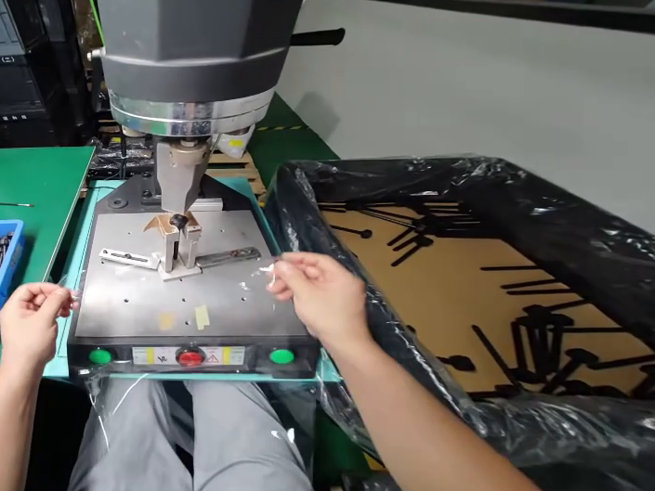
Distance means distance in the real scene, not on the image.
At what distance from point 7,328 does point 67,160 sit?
705 millimetres

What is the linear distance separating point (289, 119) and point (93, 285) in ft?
9.358

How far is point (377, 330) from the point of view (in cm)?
50.2

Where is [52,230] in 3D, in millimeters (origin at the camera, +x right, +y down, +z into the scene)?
(-517, -29, 447)

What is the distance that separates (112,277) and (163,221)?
0.195 metres

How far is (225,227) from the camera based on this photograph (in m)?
0.645

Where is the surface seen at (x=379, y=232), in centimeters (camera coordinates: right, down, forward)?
(10.6, -4.1, 86.0)

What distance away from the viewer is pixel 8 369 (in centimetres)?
20.1

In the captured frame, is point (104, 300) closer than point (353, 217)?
Yes

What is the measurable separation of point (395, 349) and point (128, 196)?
1.953ft

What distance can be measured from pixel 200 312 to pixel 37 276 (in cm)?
31.5

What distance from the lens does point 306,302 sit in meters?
0.371

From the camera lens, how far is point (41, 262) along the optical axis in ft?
1.309

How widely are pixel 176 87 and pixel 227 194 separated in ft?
1.853

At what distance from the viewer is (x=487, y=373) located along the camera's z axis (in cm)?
67.4

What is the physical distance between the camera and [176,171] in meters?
0.289

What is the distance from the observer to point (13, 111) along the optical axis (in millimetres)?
738

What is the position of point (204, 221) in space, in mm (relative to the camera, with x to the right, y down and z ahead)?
(-232, -67, 636)

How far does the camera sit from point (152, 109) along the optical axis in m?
0.183
